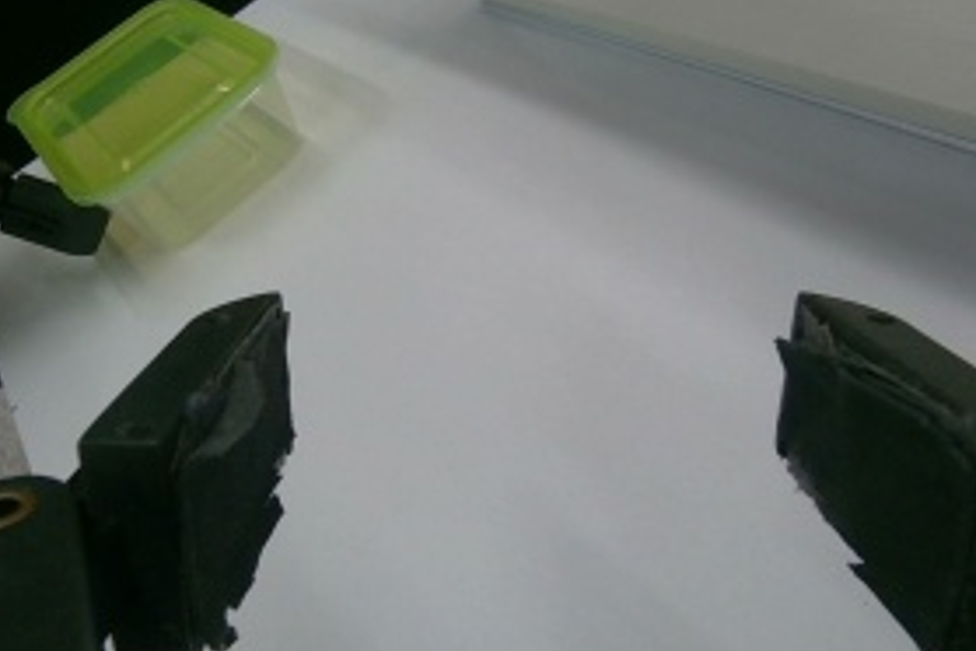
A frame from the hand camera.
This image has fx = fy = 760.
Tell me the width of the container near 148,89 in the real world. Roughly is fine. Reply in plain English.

Roughly 0.11 metres.

